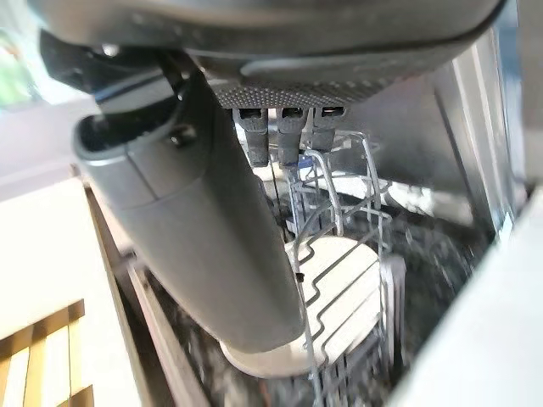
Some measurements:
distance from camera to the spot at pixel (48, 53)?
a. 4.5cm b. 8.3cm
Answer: a.
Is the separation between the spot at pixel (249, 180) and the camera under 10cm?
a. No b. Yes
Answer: b.
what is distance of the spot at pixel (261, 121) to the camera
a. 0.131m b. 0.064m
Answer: a.
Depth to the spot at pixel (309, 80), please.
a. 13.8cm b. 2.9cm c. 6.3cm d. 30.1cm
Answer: c.
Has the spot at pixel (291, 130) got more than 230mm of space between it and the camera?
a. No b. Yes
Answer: a.
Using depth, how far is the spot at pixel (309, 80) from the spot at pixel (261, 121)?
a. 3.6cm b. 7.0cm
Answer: b.
